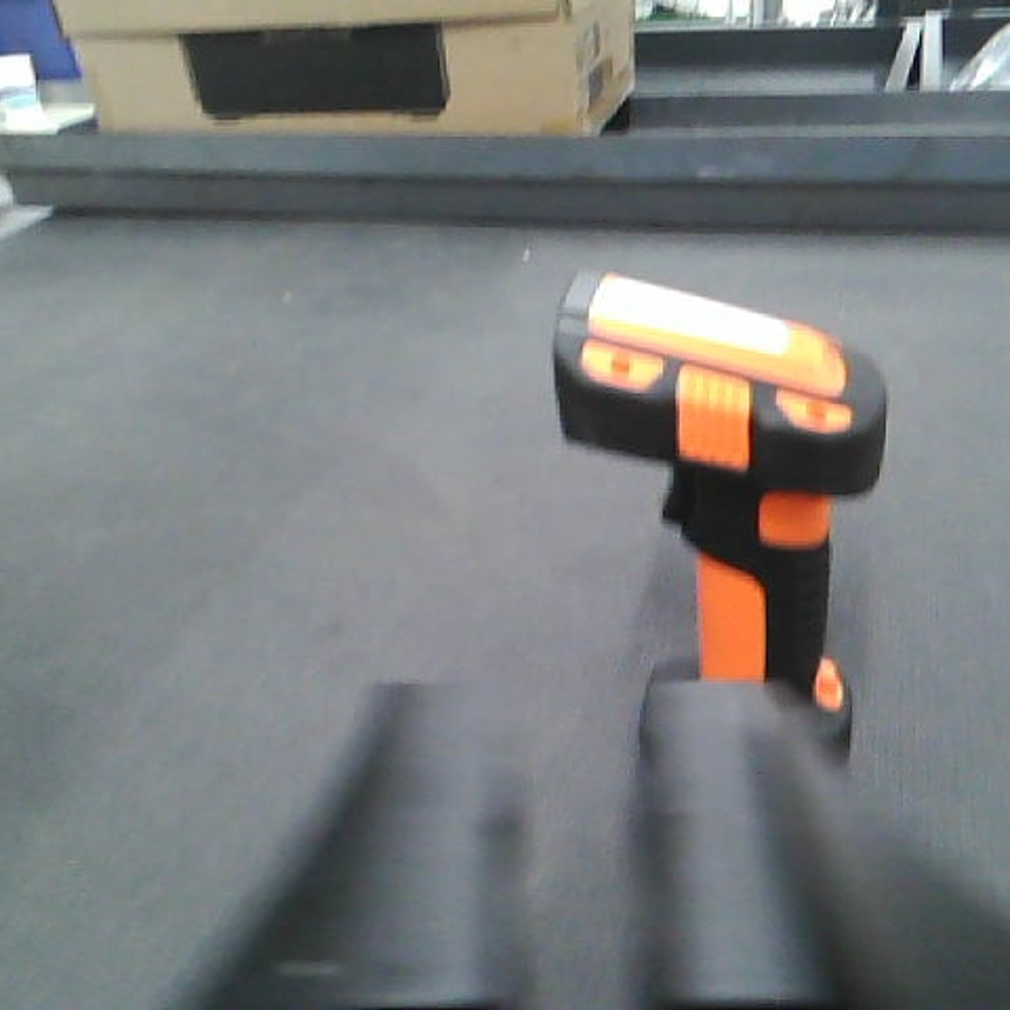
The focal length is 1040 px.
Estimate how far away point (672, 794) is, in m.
0.090
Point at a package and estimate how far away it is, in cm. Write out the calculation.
Pixel: (215, 64)
Endpoints: (85, 67), (632, 67)
Span in the image = 632 - 85 = 547 px
True span ~ 50.8 cm
Depth = focal length * true span / span in the image = 1040 * 50.8 / 547 = 96.6 cm
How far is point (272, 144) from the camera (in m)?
0.926
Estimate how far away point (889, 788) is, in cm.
37.6
